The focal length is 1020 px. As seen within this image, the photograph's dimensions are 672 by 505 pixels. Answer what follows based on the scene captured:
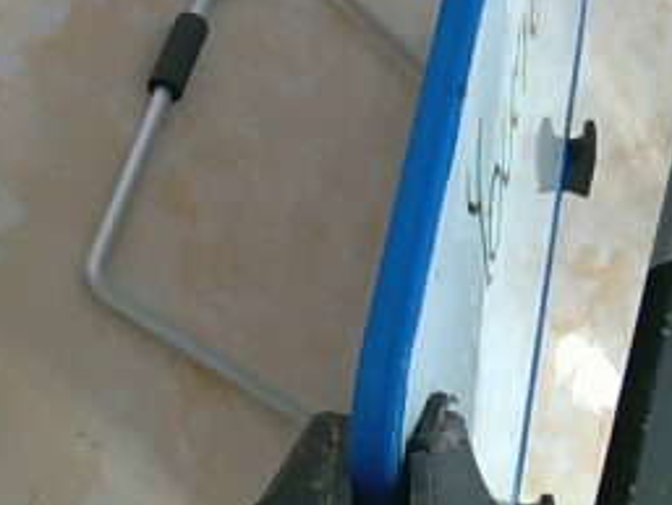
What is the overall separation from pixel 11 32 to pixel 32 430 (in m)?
0.099

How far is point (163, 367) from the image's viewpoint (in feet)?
0.864

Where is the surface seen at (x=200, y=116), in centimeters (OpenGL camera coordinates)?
(-3.9, 3.9, -29.7)

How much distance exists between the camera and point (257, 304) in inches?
11.52

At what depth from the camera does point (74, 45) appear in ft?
0.892

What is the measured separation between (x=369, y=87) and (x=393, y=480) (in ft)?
0.857

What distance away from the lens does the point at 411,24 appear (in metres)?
0.388

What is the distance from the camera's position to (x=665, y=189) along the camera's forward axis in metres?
0.527

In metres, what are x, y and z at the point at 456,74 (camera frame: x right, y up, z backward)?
(0.016, 0.023, -0.136)

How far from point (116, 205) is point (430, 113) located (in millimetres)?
149

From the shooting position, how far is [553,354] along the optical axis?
398 millimetres

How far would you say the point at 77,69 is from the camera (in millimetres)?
271

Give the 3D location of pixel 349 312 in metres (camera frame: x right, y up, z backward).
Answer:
(0.004, -0.019, -0.319)

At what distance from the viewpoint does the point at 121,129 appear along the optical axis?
0.275m

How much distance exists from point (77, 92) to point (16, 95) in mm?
18

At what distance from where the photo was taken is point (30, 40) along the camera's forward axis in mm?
262

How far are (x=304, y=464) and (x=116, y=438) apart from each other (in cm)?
14.8

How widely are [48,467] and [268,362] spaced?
0.247ft
